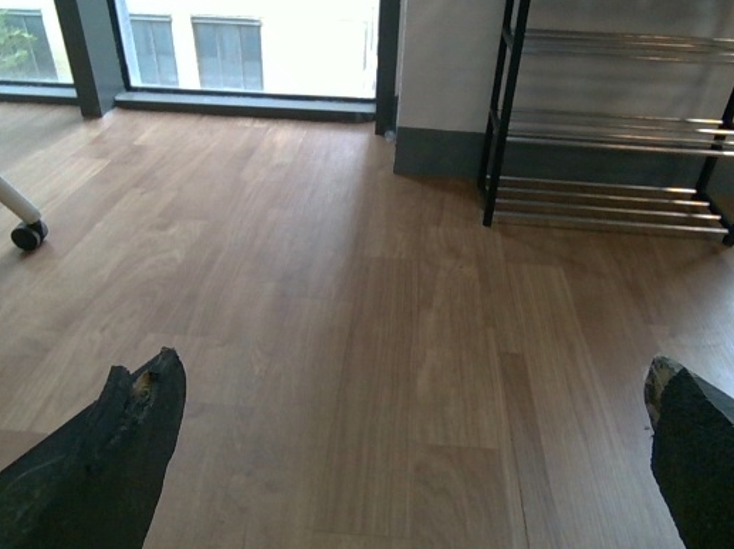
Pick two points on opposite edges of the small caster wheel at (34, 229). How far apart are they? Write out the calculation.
Real span ≈ 6.9 cm
Edge pixels: (18, 246), (43, 221)
Apparent span = √((43 - 18)² + (246 - 221)²) = 35 px
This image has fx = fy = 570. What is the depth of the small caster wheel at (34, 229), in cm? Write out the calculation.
Depth = focal length · real span / apparent span = 570 · 6.9 / 35 = 112.4 cm
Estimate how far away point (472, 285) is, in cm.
97.0
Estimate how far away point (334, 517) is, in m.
0.62
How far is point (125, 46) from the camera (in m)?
1.75
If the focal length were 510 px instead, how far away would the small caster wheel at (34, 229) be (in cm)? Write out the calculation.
Depth = focal length · real span / apparent span = 510 · 6.9 / 35 = 100.5 cm
